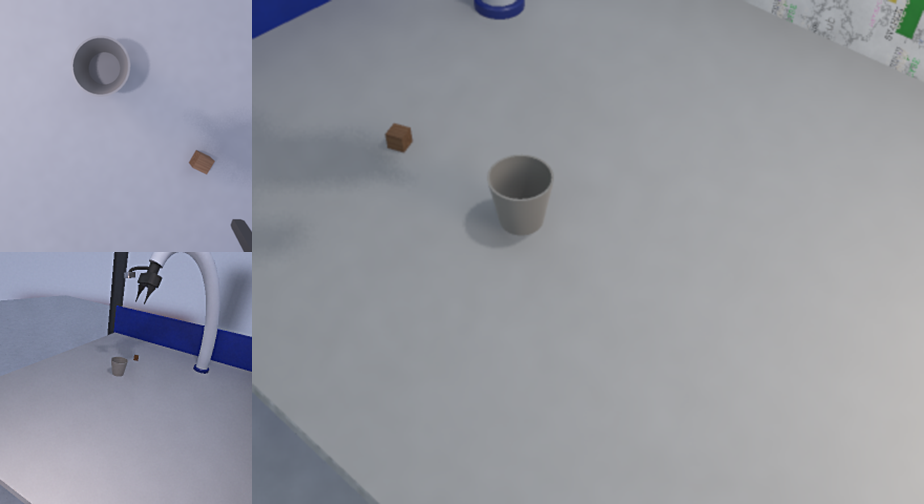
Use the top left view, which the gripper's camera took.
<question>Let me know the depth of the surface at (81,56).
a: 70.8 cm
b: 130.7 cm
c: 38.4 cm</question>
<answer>c: 38.4 cm</answer>
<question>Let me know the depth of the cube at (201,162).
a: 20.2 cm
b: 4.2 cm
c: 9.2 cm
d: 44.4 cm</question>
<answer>d: 44.4 cm</answer>
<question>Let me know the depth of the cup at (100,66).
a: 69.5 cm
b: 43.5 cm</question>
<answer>b: 43.5 cm</answer>
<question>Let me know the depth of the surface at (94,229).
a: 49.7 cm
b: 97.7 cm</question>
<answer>a: 49.7 cm</answer>
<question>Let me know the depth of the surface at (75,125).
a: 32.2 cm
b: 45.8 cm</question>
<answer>b: 45.8 cm</answer>
